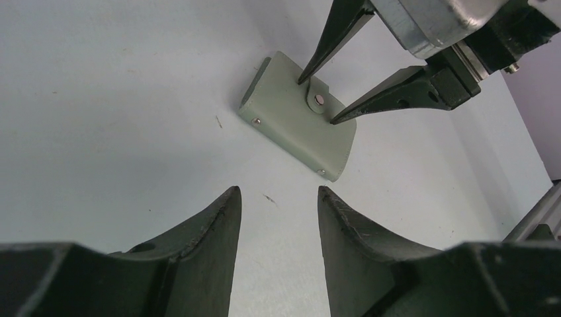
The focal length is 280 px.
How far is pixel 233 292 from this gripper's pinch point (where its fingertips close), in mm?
87

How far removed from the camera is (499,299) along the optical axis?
30mm

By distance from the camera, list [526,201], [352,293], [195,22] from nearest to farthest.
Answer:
[352,293] < [195,22] < [526,201]

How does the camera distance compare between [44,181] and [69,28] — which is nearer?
[44,181]

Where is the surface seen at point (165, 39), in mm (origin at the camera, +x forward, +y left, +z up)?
(213, 88, 91)

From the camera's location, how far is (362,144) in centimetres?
29.6

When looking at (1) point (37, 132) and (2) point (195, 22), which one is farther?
(2) point (195, 22)

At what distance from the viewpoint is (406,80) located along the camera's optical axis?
0.570 feet

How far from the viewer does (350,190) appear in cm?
27.0

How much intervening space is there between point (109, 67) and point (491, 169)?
506 millimetres

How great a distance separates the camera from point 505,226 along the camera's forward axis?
1.331 ft

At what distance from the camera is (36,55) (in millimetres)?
168

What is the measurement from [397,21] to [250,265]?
171 millimetres

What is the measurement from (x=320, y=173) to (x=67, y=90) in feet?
0.62

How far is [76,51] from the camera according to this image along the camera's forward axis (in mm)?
180

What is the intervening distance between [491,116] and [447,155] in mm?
193

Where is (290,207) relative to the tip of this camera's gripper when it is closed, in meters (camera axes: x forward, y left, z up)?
(0.081, -0.008, -0.021)

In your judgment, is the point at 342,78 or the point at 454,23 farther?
the point at 342,78

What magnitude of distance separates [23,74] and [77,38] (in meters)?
0.04

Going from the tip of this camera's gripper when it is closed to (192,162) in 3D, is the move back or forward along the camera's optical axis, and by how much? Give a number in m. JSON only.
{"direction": "forward", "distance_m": 0.049}

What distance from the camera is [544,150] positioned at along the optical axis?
0.60m

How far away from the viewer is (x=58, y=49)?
175 mm

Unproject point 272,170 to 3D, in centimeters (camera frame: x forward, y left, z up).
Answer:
(23.1, 0.7, -0.9)

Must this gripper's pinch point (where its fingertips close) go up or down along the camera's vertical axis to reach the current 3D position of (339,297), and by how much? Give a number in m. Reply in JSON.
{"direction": "down", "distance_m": 0.028}

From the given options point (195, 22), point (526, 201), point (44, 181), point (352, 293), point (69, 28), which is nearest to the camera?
point (352, 293)

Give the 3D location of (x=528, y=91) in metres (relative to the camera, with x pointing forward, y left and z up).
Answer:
(0.599, -0.525, 0.145)

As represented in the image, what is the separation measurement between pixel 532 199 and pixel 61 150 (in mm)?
642
